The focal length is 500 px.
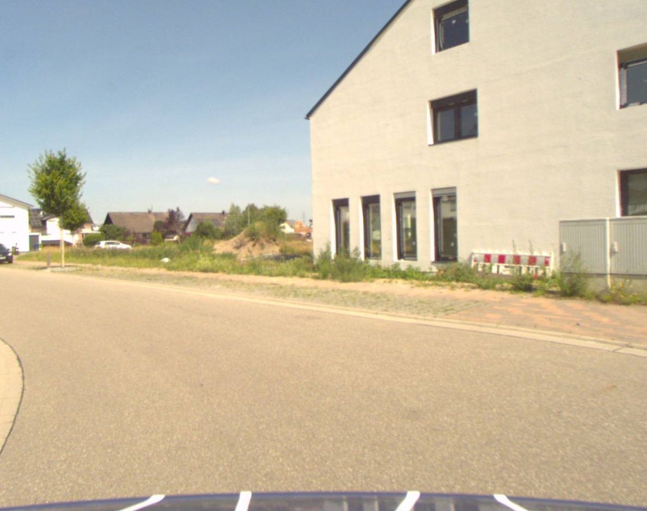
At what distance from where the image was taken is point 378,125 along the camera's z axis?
686 inches

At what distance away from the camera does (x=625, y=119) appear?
41.6ft

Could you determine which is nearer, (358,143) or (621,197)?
(621,197)

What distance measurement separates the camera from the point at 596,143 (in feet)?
43.0

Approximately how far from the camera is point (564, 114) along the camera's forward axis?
532 inches

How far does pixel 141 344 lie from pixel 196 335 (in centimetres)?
92

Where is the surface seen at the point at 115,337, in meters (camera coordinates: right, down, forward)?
(-3.51, 1.37, 7.81)

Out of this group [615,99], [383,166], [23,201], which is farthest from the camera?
[23,201]

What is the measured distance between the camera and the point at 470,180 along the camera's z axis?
1536 cm

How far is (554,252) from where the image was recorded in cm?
971

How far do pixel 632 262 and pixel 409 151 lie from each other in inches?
335

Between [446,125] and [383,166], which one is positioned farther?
[446,125]

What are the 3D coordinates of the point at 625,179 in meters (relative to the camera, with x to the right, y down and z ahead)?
(6.95, -1.81, 13.02)

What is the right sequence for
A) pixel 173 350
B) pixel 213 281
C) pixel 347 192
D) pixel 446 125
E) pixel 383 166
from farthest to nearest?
pixel 446 125 > pixel 347 192 > pixel 383 166 > pixel 213 281 > pixel 173 350

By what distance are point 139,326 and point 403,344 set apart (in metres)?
4.71

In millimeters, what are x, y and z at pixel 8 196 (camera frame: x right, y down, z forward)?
(-37389, -6946, 53121)

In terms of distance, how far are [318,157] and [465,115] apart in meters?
5.38

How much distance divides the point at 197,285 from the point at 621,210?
1091cm

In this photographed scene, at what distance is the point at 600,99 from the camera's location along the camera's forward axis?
1298cm

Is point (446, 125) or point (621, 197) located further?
point (446, 125)

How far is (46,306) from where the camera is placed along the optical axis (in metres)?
11.3

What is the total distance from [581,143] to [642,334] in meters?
7.13

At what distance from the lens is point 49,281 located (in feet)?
57.5
